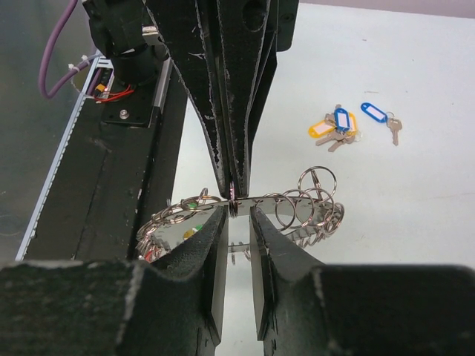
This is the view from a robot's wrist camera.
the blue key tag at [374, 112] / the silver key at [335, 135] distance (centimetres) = 9.1
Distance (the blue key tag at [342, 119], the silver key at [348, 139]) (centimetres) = 3.8
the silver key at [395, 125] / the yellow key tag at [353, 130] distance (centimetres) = 7.6
